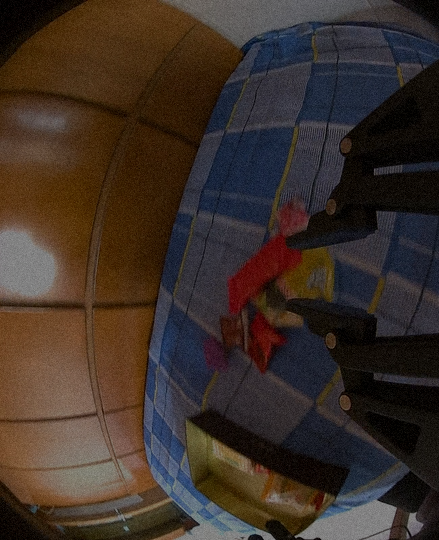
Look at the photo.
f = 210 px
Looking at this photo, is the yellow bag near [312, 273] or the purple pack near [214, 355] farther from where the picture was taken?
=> The purple pack.
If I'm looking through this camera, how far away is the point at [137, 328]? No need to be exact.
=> The point at [137, 328] sits about 45 cm away.
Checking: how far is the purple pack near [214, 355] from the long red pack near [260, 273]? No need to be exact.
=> I'd say 13 cm.
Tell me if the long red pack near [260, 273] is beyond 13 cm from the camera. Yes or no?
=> yes
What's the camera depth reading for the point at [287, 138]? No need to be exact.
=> Around 25 cm.
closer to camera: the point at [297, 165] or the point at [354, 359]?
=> It's the point at [354, 359].
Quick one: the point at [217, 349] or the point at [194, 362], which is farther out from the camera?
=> The farther one is the point at [194, 362].
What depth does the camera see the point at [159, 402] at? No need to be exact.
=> Roughly 44 cm from the viewpoint.
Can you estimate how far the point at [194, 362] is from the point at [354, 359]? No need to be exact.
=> About 33 cm.
